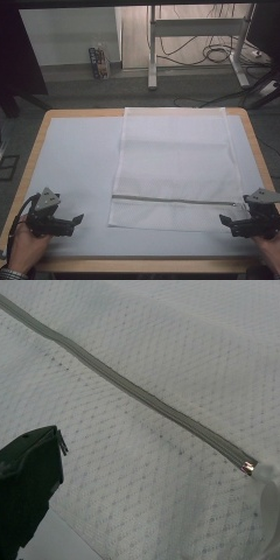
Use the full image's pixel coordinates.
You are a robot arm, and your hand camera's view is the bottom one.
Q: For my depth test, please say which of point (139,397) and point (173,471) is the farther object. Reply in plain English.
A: Probably point (139,397).
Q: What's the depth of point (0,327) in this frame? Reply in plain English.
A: Looks like 24.2 centimetres.
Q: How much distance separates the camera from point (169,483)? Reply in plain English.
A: About 14.9 centimetres from the camera.
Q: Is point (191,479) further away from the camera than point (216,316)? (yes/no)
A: No
